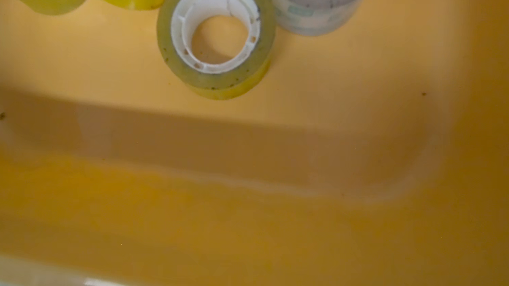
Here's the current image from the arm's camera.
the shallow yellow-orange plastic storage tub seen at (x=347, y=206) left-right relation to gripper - Right
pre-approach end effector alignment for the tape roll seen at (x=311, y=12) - Right: 1.2 in, then up: 3.5 in
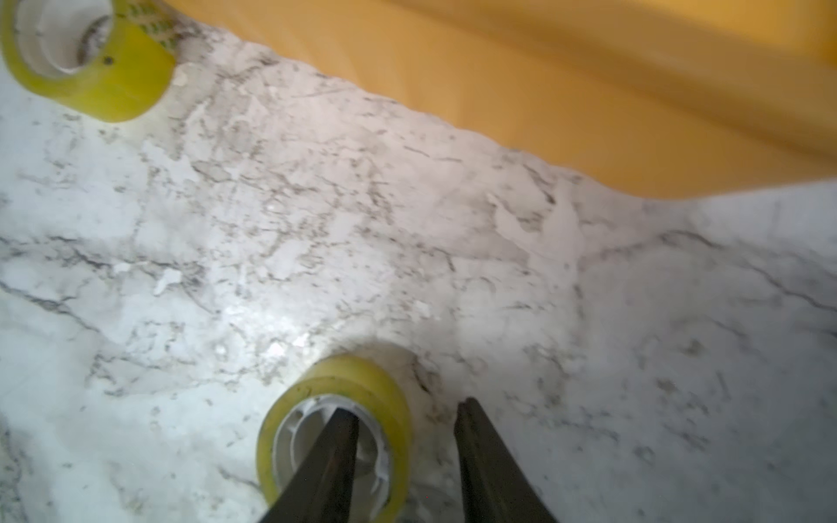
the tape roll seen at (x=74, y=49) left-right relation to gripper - Left
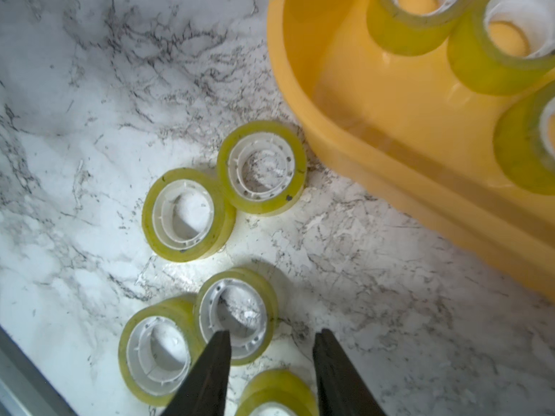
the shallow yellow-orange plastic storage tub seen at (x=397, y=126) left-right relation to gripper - Right
